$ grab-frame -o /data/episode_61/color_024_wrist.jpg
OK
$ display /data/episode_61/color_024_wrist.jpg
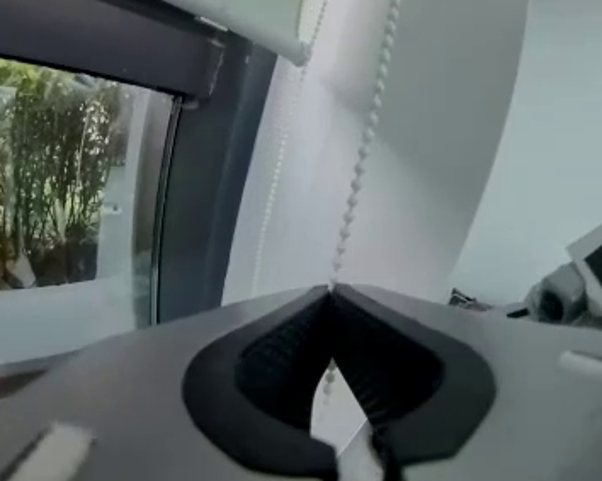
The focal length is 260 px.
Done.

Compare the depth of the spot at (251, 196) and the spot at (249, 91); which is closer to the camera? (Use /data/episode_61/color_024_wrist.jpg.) the spot at (249, 91)
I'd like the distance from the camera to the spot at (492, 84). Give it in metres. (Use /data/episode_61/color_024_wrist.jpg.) 0.117 m
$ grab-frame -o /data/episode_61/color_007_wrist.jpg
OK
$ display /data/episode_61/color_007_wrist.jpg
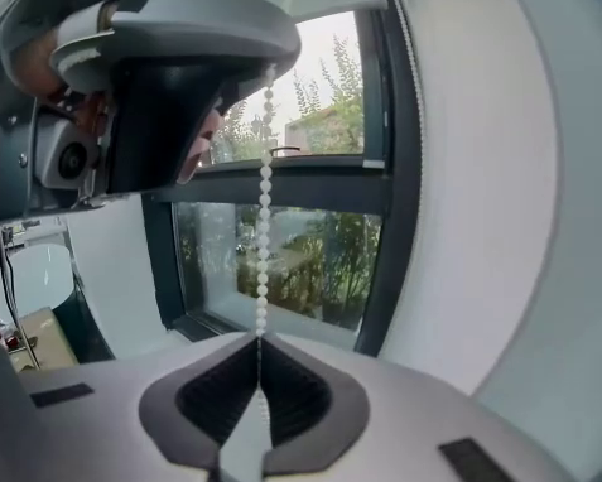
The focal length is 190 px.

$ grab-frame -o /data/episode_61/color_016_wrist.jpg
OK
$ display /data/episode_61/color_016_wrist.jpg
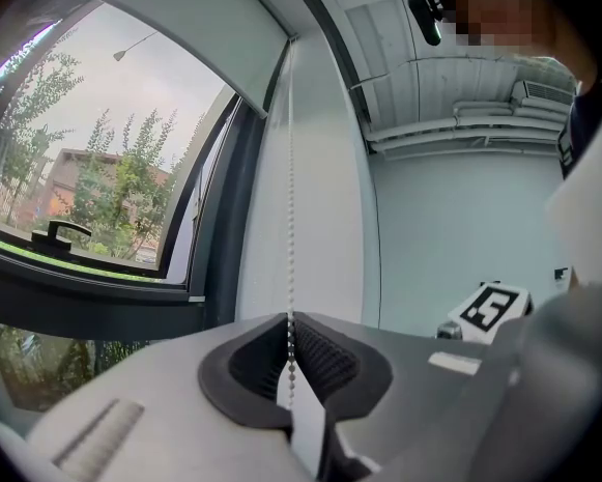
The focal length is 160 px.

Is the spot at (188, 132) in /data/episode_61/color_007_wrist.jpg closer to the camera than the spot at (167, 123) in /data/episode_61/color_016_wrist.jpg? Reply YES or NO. YES
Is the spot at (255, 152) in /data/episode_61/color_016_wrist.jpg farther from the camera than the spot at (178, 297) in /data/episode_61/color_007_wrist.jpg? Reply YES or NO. NO
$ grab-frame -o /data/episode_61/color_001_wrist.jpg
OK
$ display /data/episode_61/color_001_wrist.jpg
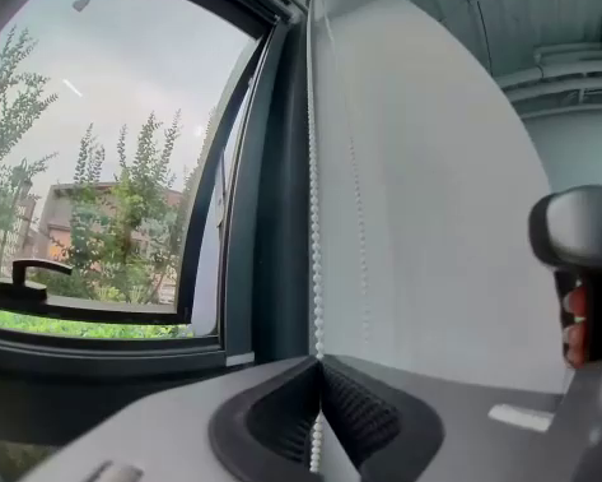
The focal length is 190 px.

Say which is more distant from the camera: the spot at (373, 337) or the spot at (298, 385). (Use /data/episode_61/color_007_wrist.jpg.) the spot at (373, 337)
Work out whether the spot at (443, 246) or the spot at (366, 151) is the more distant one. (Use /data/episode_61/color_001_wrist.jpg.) the spot at (366, 151)
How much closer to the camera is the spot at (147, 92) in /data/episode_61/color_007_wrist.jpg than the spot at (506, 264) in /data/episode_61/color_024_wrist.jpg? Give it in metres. 1.130 m
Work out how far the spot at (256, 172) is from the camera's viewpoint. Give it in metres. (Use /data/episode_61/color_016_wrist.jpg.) 0.344 m
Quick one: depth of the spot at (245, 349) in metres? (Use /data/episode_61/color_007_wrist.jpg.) 0.086 m
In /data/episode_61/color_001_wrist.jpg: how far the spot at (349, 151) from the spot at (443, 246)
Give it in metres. 0.150 m
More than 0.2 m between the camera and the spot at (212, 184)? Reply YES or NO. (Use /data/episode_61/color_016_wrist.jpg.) YES
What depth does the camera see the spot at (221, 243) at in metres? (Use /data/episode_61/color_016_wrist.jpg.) 0.280 m
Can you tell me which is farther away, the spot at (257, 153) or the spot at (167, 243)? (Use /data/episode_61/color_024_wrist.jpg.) the spot at (167, 243)
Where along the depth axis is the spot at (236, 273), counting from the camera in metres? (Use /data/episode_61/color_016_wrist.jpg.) 0.288 m
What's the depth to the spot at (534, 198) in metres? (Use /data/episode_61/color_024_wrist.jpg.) 1.055 m
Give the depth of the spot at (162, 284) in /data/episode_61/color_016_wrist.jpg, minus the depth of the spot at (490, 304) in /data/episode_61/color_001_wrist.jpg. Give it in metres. 0.121 m
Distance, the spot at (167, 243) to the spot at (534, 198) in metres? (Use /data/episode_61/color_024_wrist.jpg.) 1.607 m
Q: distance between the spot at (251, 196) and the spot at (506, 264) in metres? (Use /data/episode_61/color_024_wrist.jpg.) 1.488 m
